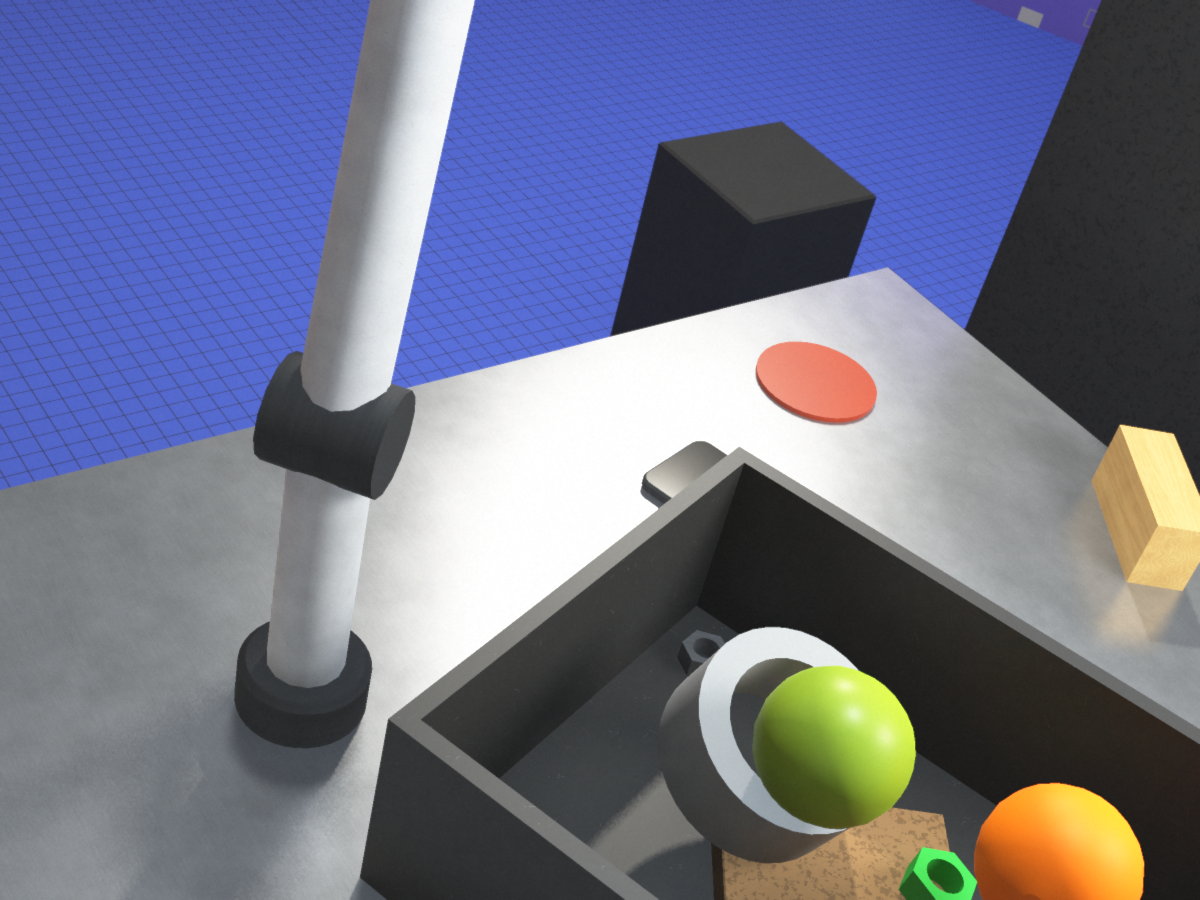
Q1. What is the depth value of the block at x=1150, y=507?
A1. about 43.4 inches

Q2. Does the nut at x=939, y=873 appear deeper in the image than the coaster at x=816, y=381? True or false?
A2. false

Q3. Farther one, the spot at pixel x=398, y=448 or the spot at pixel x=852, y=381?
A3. the spot at pixel x=852, y=381

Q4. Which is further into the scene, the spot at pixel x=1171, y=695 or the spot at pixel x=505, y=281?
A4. the spot at pixel x=505, y=281

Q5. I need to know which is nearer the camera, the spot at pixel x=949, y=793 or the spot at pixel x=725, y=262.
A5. the spot at pixel x=949, y=793

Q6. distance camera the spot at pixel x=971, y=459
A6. about 47.0 inches

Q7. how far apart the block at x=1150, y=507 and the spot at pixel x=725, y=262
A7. about 50.3 inches

